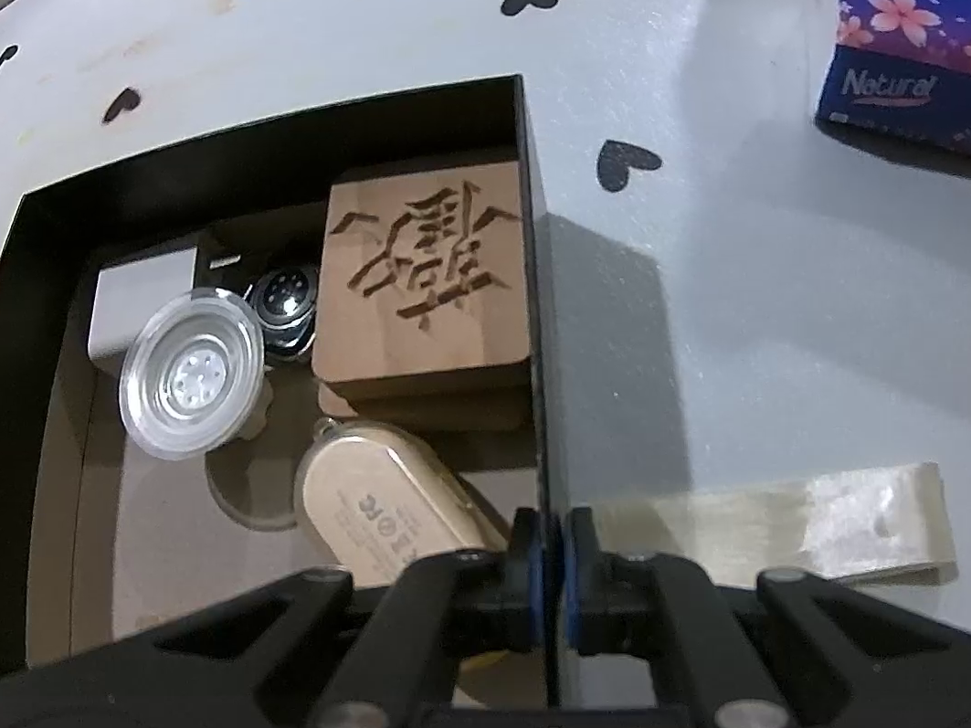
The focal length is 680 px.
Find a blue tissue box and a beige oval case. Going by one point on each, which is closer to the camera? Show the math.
Blue tissue box: at (942, 64), depth ≈ 19.7 cm
Beige oval case: at (378, 497), depth ≈ 16.7 cm
Comparison: 16.7 < 19.7
Closer: beige oval case
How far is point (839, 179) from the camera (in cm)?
23.9
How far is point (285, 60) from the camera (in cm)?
30.0
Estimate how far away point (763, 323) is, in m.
0.220
